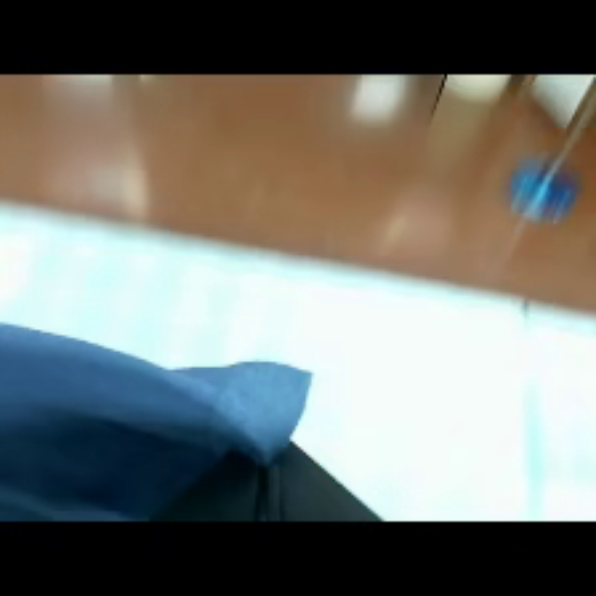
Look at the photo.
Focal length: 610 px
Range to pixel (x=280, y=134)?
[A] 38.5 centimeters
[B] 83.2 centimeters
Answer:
[B] 83.2 centimeters
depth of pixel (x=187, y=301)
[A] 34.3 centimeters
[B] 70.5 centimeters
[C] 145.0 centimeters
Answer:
[B] 70.5 centimeters
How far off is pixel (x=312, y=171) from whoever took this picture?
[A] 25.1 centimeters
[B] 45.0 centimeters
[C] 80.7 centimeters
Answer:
[C] 80.7 centimeters
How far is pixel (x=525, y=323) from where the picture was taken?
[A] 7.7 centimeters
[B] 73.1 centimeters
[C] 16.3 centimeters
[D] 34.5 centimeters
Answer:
[B] 73.1 centimeters
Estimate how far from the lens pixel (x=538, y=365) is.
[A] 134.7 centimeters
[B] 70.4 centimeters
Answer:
[B] 70.4 centimeters
